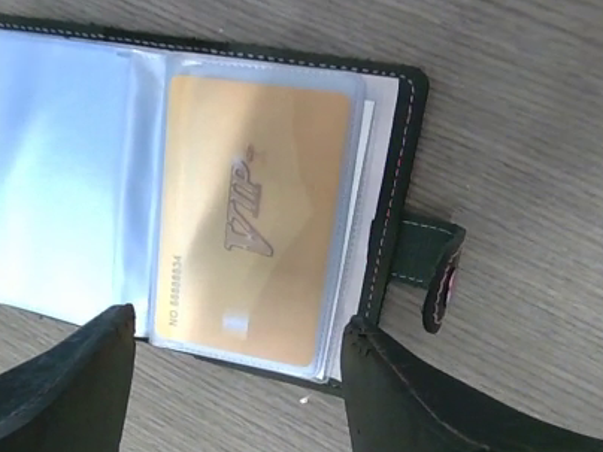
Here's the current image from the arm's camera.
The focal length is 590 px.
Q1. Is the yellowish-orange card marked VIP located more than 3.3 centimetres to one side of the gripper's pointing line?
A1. no

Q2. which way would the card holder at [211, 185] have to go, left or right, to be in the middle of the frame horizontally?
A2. right

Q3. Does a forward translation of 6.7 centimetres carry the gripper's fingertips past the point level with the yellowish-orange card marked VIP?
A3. yes

